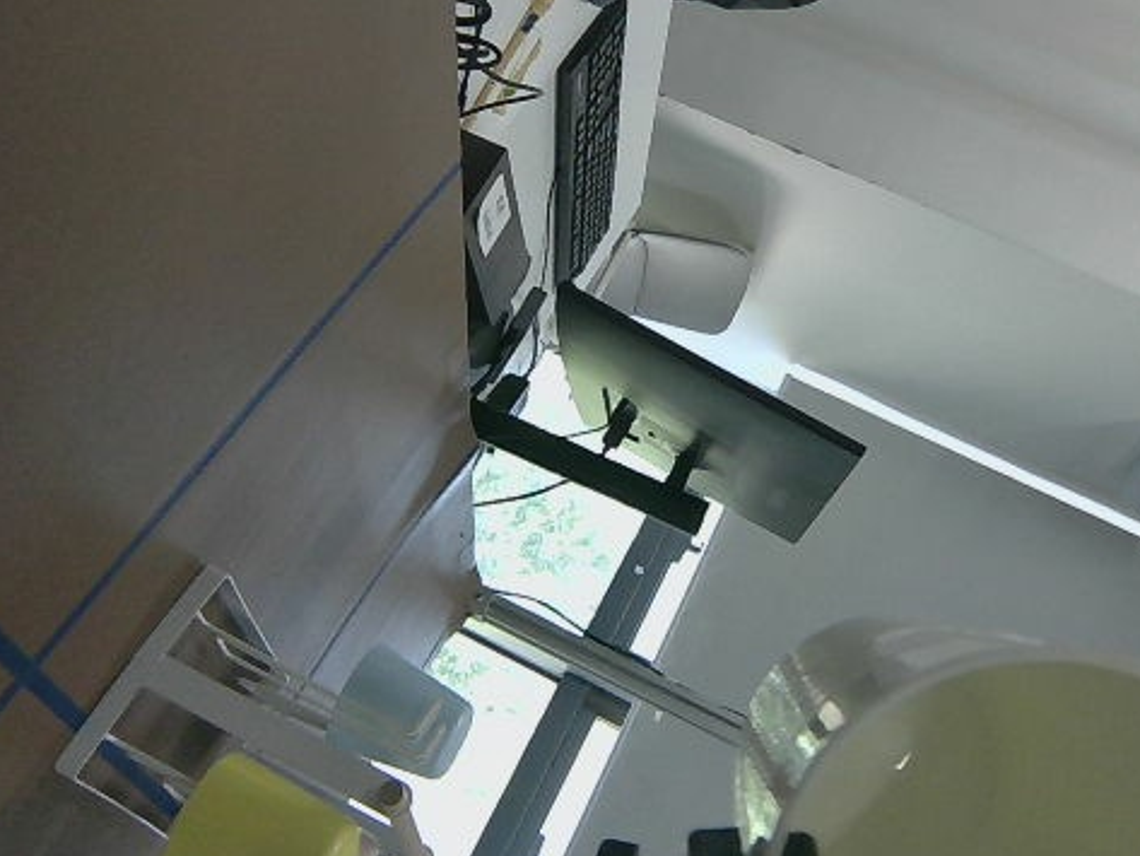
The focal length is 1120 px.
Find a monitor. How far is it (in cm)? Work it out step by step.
Pixel: (757, 456)
Endpoints: (560, 351), (828, 498)
Size in pixels = √((828 - 560)² + (498 - 351)²) = 306 px
True size ≈ 31.4 cm
Distance = focal length × true size / size in pixels = 1120 × 31.4 / 306 = 114.9 cm
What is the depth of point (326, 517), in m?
0.822
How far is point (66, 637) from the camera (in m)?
0.556
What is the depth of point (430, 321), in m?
0.847
